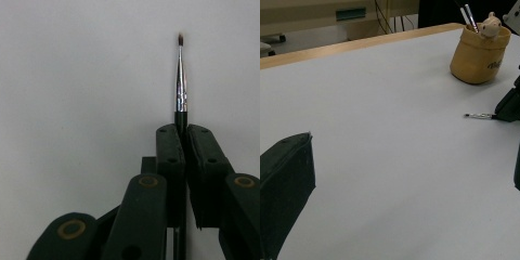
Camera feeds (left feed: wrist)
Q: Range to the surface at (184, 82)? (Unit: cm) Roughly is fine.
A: about 11 centimeters
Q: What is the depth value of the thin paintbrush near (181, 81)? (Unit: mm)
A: about 108 millimeters
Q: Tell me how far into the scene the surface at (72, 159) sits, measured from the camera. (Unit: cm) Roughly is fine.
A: about 12 centimeters
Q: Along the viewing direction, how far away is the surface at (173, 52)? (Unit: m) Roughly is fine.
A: about 0.11 meters
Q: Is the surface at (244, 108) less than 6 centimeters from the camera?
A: no
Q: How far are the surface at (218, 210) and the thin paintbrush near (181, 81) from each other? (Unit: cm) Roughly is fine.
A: about 6 centimeters
